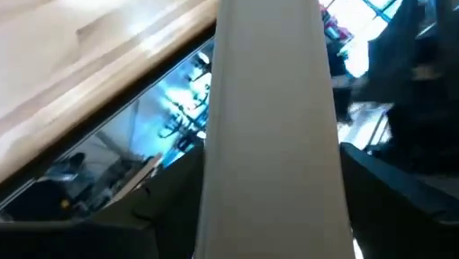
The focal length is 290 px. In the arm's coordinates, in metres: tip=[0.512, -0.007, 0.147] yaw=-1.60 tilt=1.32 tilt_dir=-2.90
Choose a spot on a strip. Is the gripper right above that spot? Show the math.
Strip: at (270, 111)
Where the gripper would land: above the image
Error right in the image: about 0.009 m
Error up in the image: about 0.023 m, after correcting for the viewing angle (in raw pixels, the point is below the landing spot)
Image right, in the arm's axes = (cos(yaw), sin(yaw)) = (cos(-1.60), sin(-1.60)) = (-0.029, -1.000)
Image up, in the arm's axes = (-sin(yaw), cos(yaw)) = (1.000, -0.029)
Move = error right * image right + error up * image up = 0.009 * (-0.029, -1.000) + 0.023 * (1.000, -0.029) = (0.023, -0.010) m
New position = tip + move = (0.512, -0.007) + (0.023, -0.010) = (0.535, -0.017) m
Length of the move = sqrt(0.023^2 + (-0.010)^2) = 0.025 m
Lined up (within 0.02 m)? 0.025 >= 0.02, so no
